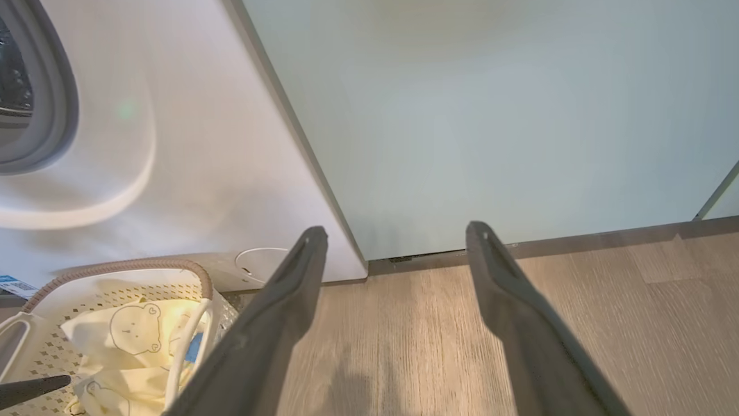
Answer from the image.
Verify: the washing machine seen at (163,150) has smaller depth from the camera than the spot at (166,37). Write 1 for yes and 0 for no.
0

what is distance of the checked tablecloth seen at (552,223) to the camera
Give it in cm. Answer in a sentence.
This photo doesn't show any checked tablecloth.

